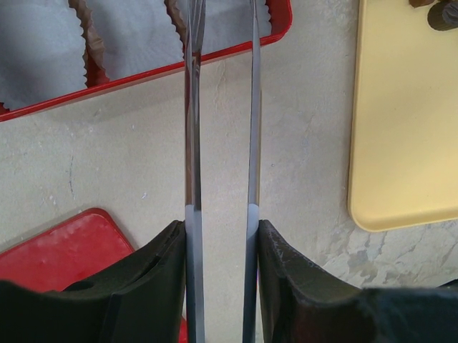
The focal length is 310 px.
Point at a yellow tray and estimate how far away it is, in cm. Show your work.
Pixel: (444, 91)
Edges: (443, 32), (443, 220)
Apparent span = 220 - 32 = 188 px
Actual span ≈ 19.5 cm
Distance = focal length · actual span / apparent span = 310 · 19.5 / 188 = 32.2 cm
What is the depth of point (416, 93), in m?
0.29
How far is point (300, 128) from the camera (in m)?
0.28
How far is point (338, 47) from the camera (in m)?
0.27
